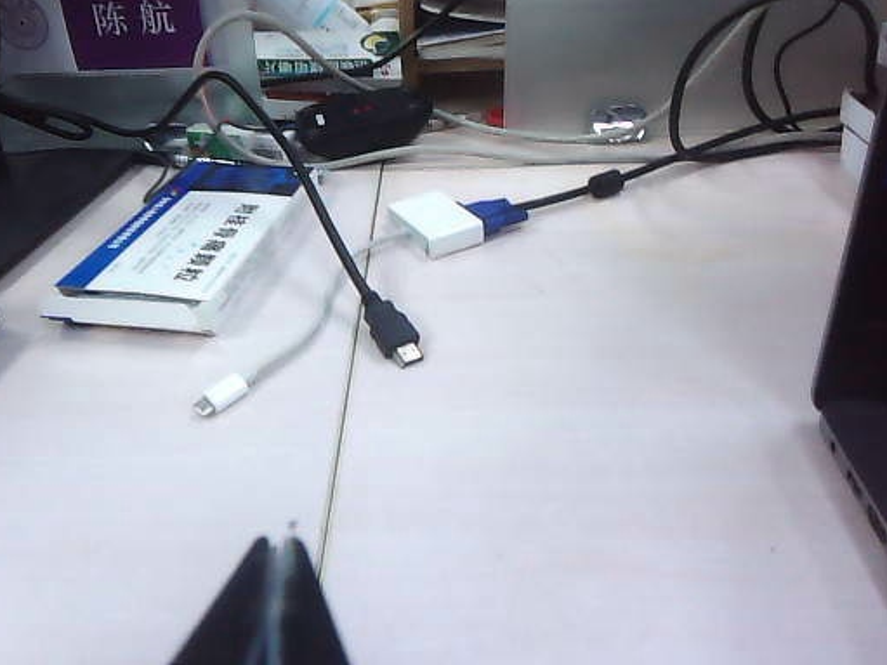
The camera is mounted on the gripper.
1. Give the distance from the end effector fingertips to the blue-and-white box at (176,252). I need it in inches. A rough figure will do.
Distance from the claw tips to the blue-and-white box at (176,252) is estimated at 15 inches.
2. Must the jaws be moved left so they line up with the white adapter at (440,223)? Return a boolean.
False
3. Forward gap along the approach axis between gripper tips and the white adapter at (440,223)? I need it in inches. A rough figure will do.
Measured along the approach axis, the fingertips are short of the white adapter at (440,223) by 15 inches.
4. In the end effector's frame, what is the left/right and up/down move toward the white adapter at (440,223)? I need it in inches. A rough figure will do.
In the end effector's frame, pointing the fingers straight at the white adapter at (440,223) calls for a shift of 2 inches right and 6 inches down.
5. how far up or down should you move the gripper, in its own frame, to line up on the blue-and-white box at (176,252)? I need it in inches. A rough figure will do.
The TCP, moving up or down in the gripper's own frame to center on the blue-and-white box at (176,252), needs to go 6 inches down.
